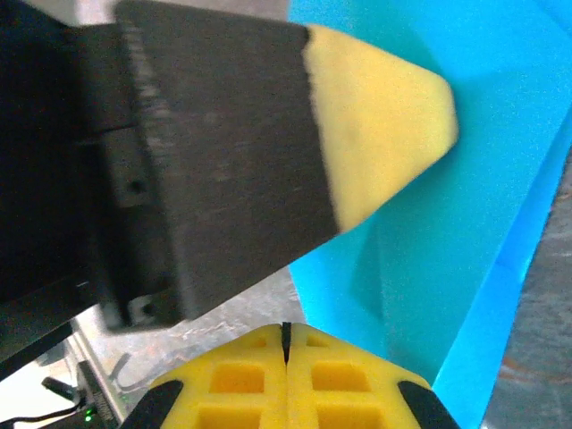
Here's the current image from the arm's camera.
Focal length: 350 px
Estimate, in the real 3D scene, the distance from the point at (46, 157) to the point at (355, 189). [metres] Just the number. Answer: 0.058
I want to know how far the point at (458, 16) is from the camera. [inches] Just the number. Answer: 3.0
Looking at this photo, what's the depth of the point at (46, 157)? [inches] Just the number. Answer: 2.6
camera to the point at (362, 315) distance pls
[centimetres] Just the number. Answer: 10.2
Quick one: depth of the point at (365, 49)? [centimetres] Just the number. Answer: 6.1
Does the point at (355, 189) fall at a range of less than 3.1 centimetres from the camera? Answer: no
